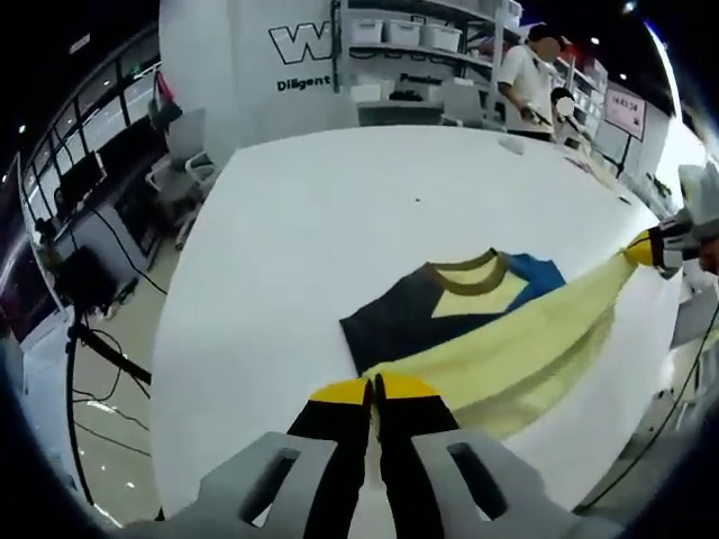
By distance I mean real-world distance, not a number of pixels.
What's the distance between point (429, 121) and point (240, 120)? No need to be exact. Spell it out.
one hundred ninety-two centimetres
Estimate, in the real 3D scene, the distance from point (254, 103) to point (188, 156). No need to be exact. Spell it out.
eighty-seven centimetres
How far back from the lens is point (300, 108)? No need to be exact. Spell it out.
eighty-one centimetres
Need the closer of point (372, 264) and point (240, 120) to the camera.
point (372, 264)
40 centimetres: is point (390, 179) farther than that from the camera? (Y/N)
Y
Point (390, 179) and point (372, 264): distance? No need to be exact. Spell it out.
twenty-seven centimetres
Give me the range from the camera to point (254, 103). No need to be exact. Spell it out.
one hundred seventy-two centimetres
